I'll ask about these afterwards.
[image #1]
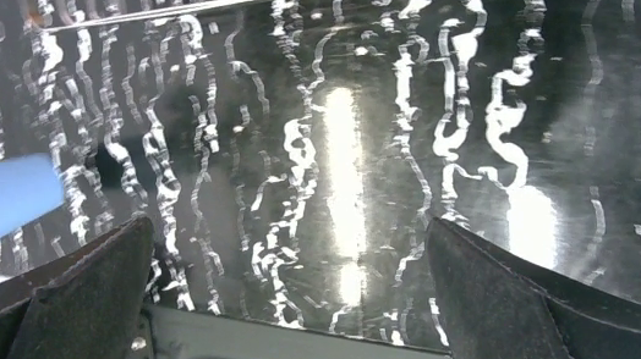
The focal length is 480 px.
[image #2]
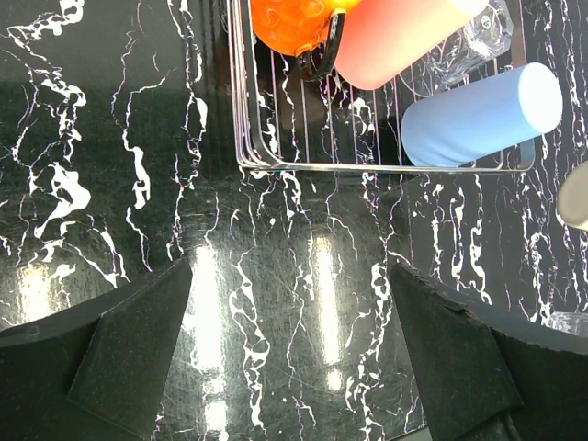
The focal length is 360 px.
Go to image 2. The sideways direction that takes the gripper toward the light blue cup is right.
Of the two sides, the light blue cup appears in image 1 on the left.
